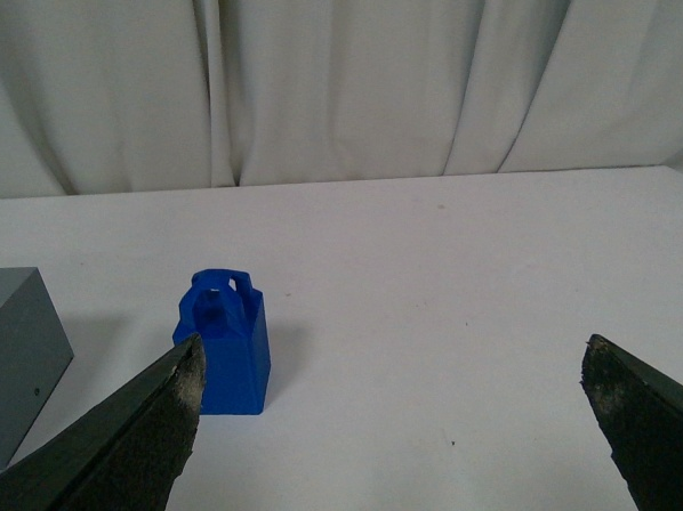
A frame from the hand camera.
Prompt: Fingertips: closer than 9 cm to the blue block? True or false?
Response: false

